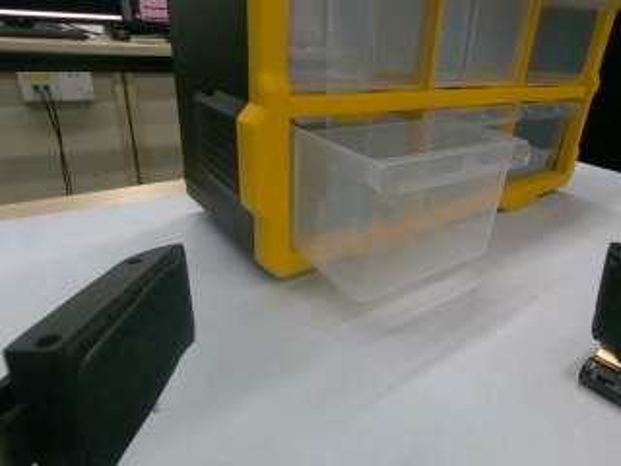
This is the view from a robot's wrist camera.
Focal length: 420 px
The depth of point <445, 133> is 11.6 inches.
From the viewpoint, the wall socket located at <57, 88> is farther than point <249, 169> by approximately 50.7 inches.
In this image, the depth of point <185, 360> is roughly 8.7 inches.
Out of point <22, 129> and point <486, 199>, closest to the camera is point <486, 199>.
